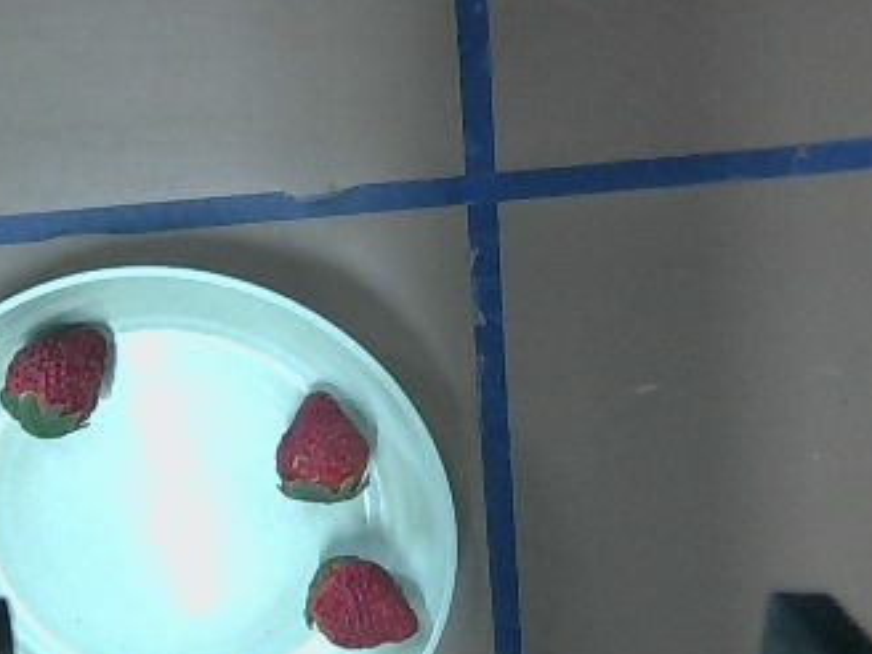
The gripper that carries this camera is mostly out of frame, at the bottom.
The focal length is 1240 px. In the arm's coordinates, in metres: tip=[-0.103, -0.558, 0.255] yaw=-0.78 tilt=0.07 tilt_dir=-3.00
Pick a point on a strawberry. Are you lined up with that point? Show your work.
Strawberry: at (360, 610)
Spot straight below the gripper: (380, 243)
Error right in the picture ≈ -0.006 m
Error up in the picture ≈ -0.117 m
Picture right, in the arm's axes = (cos(yaw), sin(yaw)) = (cos(-0.78), sin(-0.78)) = (0.711, -0.703)
Picture up, in the arm's axes = (-sin(yaw), cos(yaw)) = (0.703, 0.711)
Move = error right · picture right + error up · picture up = -0.006 · (0.711, -0.703) + (-0.117) · (0.703, 0.711) = (-0.087, -0.079) m
Goal = tip + move = (-0.103, -0.558) + (-0.087, -0.079) = (-0.190, -0.637) m
Distance to move = √((-0.087)² + (-0.079)²) = 0.118 m
Lined up (within 0.02 m)? 0.118 ≥ 0.02, so no
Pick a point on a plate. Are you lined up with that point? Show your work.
Plate: at (142, 543)
Spot straight below the gripper: (380, 243)
Error right in the picture ≈ -0.084 m
Error up in the picture ≈ -0.107 m
Picture right, in the arm's axes = (cos(yaw), sin(yaw)) = (cos(-0.78), sin(-0.78)) = (0.711, -0.703)
Picture up, in the arm's axes = (-sin(yaw), cos(yaw)) = (0.703, 0.711)
Move = error right · picture right + error up · picture up = -0.084 · (0.711, -0.703) + (-0.107) · (0.703, 0.711) = (-0.135, -0.017) m
Goal = tip + move = (-0.103, -0.558) + (-0.135, -0.017) = (-0.238, -0.575) m
Distance to move = √((-0.135)² + (-0.017)²) = 0.136 m
Lined up (within 0.02 m)? 0.136 ≥ 0.02, so no
